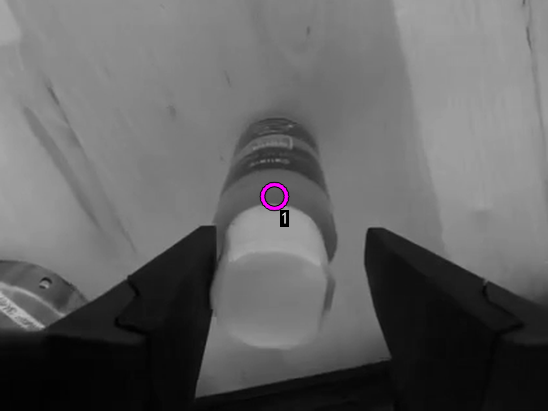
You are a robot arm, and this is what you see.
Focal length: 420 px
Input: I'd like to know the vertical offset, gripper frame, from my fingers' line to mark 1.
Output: 0.5 inches up
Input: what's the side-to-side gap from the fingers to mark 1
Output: 0.2 inches to the left
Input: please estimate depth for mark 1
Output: about 4.2 inches
